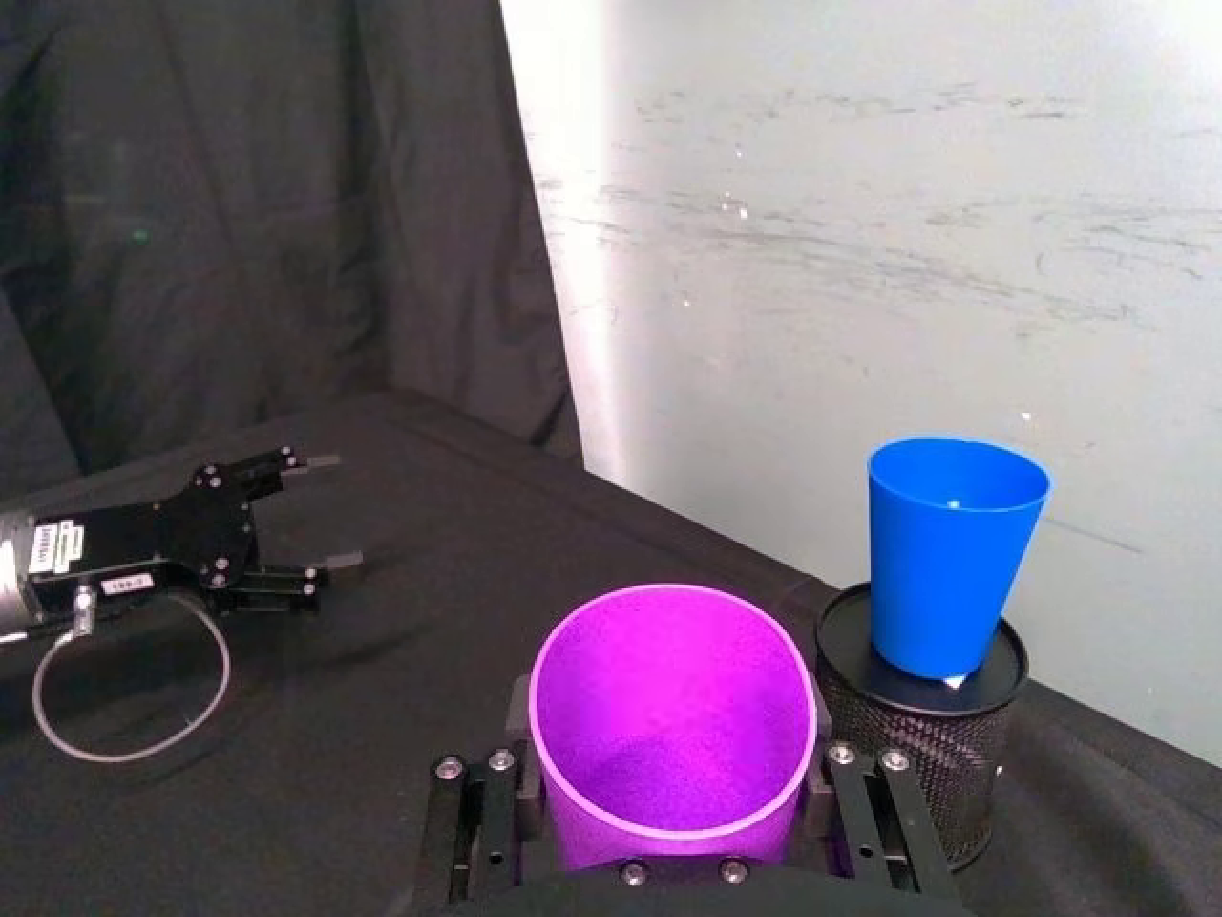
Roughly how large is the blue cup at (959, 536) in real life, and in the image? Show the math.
Real span ≈ 9.3 cm
Endpoints: (959, 440), (959, 675)
Span in the image = 675 − 440 = 235 px
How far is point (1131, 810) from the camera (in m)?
0.340
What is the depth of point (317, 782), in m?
0.386
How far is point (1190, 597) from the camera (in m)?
0.585
